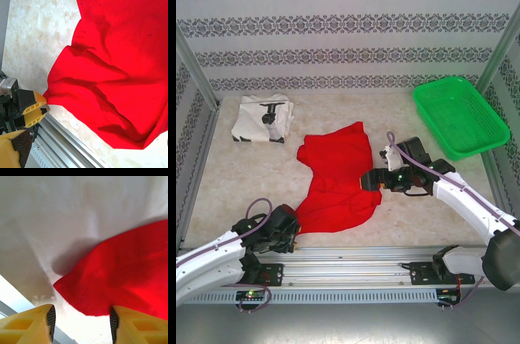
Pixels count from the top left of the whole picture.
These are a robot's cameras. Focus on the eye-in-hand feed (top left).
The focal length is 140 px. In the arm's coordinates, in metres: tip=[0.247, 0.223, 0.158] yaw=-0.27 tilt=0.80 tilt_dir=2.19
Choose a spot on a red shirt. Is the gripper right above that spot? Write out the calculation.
Red shirt: at (134, 68)
Where the gripper would land: (150, 113)
Gap right in the picture ≈ -0.026 m
Gap up in the picture ≈ 0.060 m
Picture right, in the arm's axes = (cos(yaw), sin(yaw)) = (cos(-0.27), sin(-0.27)) = (0.964, -0.267)
Picture up, in the arm's axes = (-sin(yaw), cos(yaw)) = (0.267, 0.964)
Move = gap right × picture right + gap up × picture up = -0.026 × (0.964, -0.267) + 0.060 × (0.267, 0.964) = (-0.009, 0.065) m
Goal = tip + move = (0.247, 0.223) + (-0.009, 0.065) = (0.238, 0.288) m
Distance to move = √((-0.009)² + 0.065²) = 0.066 m
Lined up (within 0.02 m)? 0.066 ≥ 0.02, so no
